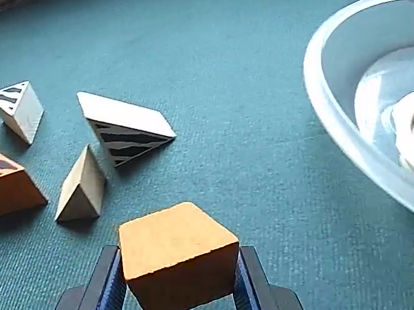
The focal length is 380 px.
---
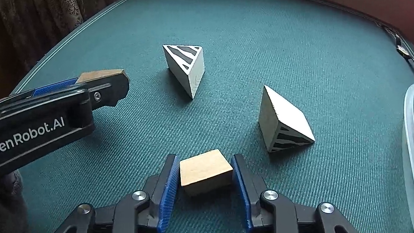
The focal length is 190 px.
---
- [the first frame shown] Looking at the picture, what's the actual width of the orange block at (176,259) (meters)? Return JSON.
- {"value_m": 0.033}
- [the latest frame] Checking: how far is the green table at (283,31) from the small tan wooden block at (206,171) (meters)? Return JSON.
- {"value_m": 0.228}
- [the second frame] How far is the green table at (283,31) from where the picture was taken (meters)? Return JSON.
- {"value_m": 0.244}
